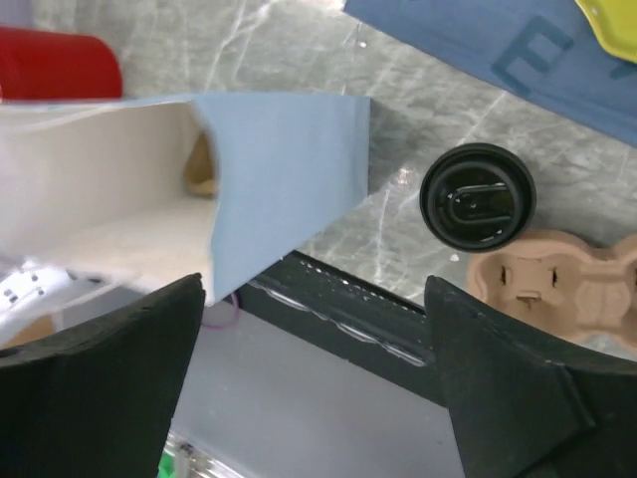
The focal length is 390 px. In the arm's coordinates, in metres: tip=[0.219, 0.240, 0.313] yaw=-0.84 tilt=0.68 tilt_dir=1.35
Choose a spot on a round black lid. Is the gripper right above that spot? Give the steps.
Round black lid: at (479, 188)
Spot straight below the gripper: (426, 185)
Error right in the picture ≈ 0.042 m
Error up in the picture ≈ 0.003 m
Picture right, in the arm's axes = (cos(yaw), sin(yaw)) = (cos(-0.84), sin(-0.84)) = (0.667, -0.745)
Picture up, in the arm's axes = (-sin(yaw), cos(yaw)) = (0.745, 0.667)
Move = error right · picture right + error up · picture up = 0.042 · (0.667, -0.745) + 0.003 · (0.745, 0.667) = (0.030, -0.029) m
Target = tip + move = (0.219, 0.240) + (0.030, -0.029) = (0.249, 0.211) m
Length of the move = √(0.030² + (-0.029)²) = 0.042 m
Lined up (within 0.02 m)? 0.042 ≥ 0.02, so no
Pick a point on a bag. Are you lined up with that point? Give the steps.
Bag: at (115, 188)
Spot straight below the gripper: (426, 185)
Error right in the picture ≈ -0.265 m
Error up in the picture ≈ -0.010 m
Picture right, in the arm's axes = (cos(yaw), sin(yaw)) = (cos(-0.84), sin(-0.84)) = (0.667, -0.745)
Picture up, in the arm's axes = (-sin(yaw), cos(yaw)) = (0.745, 0.667)
Move = error right · picture right + error up · picture up = -0.265 · (0.667, -0.745) + (-0.010) · (0.745, 0.667) = (-0.184, 0.191) m
Target = tip + move = (0.219, 0.240) + (-0.184, 0.191) = (0.035, 0.431) m
Length of the move = √((-0.184)² + 0.191²) = 0.265 m
Lined up (within 0.02 m)? 0.265 ≥ 0.02, so no
